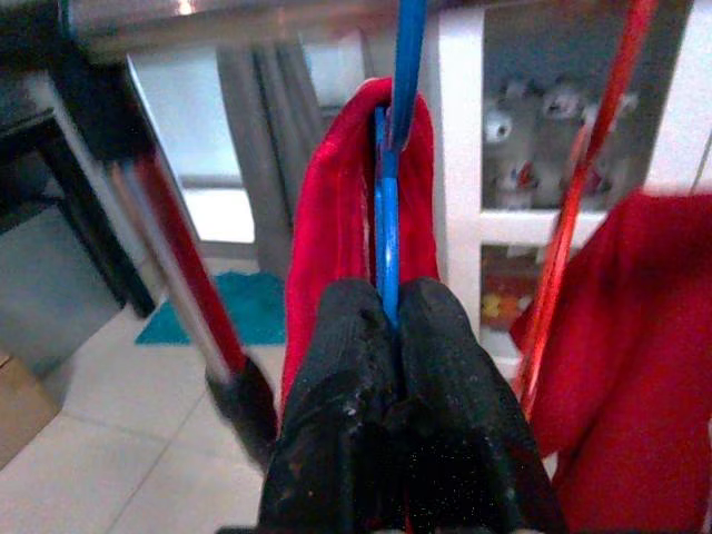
From the viewpoint of this photo, the spot at (650, 142) is 64 centimetres away.
Of the spot at (217, 374) and the spot at (368, 363), the shallower in depth is the spot at (368, 363).
Along the camera's viewing axis, the spot at (336, 194) is 13 centimetres out.
The spot at (650, 142) and the spot at (336, 194) are 68 centimetres apart.
Between the spot at (626, 225) and the spot at (488, 194), the one that comes first in depth is the spot at (626, 225).
A string stretched from the spot at (217, 374) to the spot at (488, 194) would measure 70 centimetres.
The distance between the camera and the spot at (388, 229) comes out to 10 centimetres.
Measured in 3D, the distance from the spot at (626, 225) to the spot at (368, 363) is 22 centimetres.
